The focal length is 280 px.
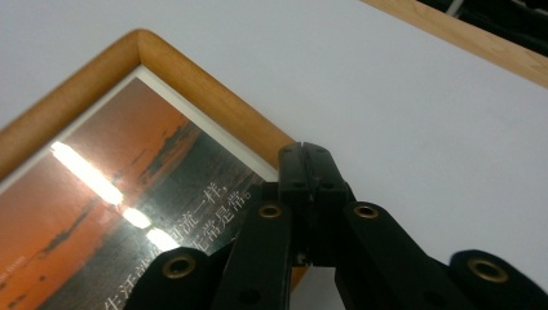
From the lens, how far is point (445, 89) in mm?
222

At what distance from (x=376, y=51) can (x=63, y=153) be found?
0.237 metres

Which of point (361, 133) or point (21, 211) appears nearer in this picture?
point (21, 211)

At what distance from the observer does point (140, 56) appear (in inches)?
6.67

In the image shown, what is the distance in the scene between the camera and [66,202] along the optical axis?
0.401 feet

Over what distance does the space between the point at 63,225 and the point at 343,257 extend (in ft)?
0.372

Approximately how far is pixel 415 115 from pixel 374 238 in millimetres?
170

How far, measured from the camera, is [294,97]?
0.205 metres

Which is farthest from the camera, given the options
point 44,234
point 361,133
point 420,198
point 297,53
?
point 297,53

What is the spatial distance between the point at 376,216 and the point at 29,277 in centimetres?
12.4

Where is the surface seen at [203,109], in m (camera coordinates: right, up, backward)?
(-0.039, 0.025, -0.155)

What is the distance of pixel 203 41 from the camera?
9.15 inches

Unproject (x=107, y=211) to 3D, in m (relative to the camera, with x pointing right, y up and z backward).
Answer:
(-0.070, -0.024, -0.119)

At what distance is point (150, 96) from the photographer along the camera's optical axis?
161mm

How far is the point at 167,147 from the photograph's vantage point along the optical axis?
13.8 cm

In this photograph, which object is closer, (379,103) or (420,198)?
(420,198)

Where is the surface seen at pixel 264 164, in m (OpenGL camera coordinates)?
(-0.004, -0.005, -0.136)

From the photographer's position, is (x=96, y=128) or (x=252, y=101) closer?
(x=96, y=128)

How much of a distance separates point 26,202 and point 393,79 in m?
0.242

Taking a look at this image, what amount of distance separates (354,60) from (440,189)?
4.82 inches

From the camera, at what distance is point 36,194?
125mm

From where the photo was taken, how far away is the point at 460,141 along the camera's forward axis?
195 mm

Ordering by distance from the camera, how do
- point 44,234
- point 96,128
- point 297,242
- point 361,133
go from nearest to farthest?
point 297,242
point 44,234
point 96,128
point 361,133
